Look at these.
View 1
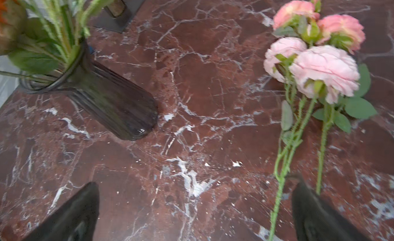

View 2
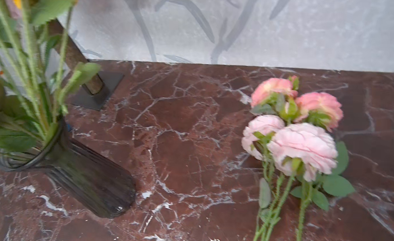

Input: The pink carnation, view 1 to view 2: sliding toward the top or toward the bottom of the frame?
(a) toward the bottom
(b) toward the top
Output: (a) toward the bottom
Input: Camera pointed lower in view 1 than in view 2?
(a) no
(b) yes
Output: (b) yes
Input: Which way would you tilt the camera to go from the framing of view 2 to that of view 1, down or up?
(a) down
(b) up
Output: (a) down
